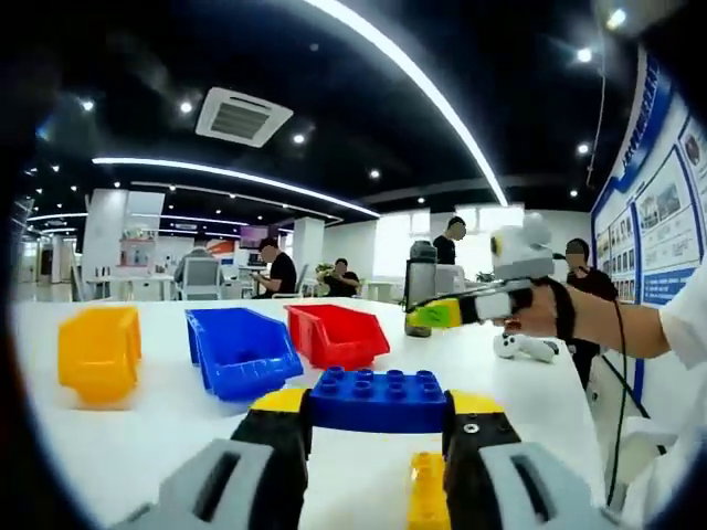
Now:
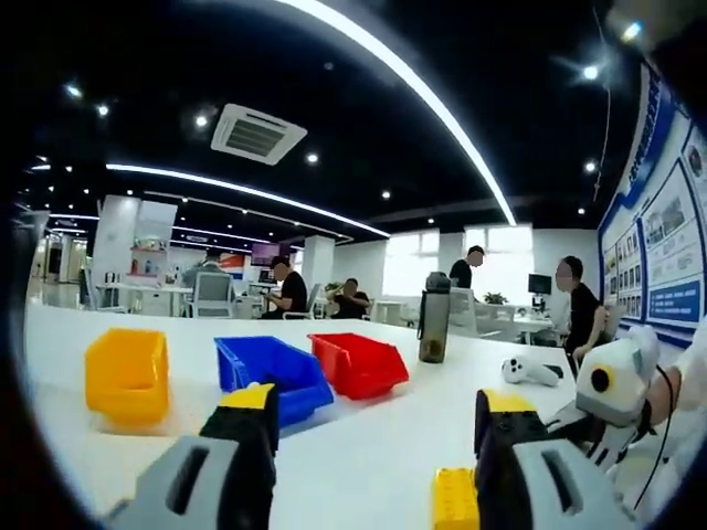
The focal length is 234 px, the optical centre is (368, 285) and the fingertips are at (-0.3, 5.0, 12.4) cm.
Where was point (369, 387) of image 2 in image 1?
[346, 358]
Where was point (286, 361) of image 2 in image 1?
[258, 332]
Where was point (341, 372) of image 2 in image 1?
[316, 343]
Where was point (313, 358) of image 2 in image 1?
[284, 326]
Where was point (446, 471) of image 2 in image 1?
[426, 456]
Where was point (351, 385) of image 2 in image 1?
[327, 357]
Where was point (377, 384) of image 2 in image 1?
[355, 356]
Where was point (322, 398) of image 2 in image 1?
[292, 368]
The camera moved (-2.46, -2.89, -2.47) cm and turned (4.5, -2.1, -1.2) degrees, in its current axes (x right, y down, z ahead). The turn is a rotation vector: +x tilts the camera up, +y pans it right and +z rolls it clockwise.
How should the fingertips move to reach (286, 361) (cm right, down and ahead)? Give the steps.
Match in image 1: (258, 332)
Lens distortion: too large to triangulate
Depth ≈ 34.0 cm
Right of the camera ≈ -13.0 cm
Down from the camera ≈ 12.1 cm
From the fingertips = (right, down, depth) − fingertips = (-13.0, 12.1, 34.0) − (-0.3, 5.0, 12.4) = (-12.7, 7.1, 21.6) cm
Between the fingers? no
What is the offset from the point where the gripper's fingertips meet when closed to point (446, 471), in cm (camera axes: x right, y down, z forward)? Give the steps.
Match in image 1: (426, 456)
Lens distortion: too large to triangulate
Depth ≈ 14.5 cm
Right of the camera ≈ 6.7 cm
Down from the camera ≈ 16.0 cm
From the fingertips = (right, down, depth) − fingertips = (6.7, 16.0, 14.5) − (-0.3, 5.0, 12.4) = (7.0, 11.0, 2.1) cm
Between the fingers? no
